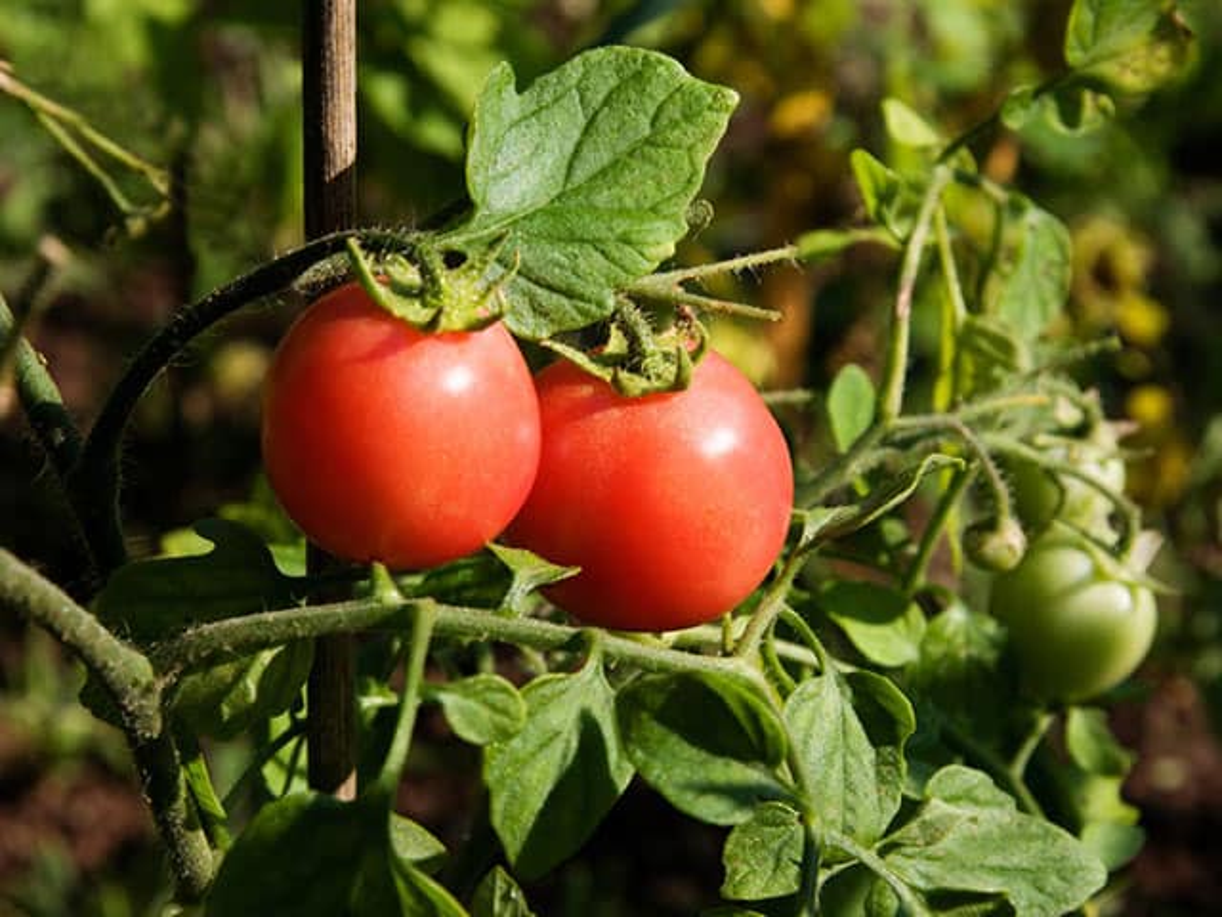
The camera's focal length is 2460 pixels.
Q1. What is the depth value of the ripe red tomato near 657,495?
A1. Roughly 0.43 meters

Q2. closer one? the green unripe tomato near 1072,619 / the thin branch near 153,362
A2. The thin branch

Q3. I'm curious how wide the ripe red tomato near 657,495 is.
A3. Roughly 0.05 meters

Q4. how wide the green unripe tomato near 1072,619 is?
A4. Roughly 0.04 meters

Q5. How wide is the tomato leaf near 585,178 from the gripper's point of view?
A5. Roughly 0.04 meters

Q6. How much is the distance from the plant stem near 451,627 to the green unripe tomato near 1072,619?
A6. Roughly 0.20 meters

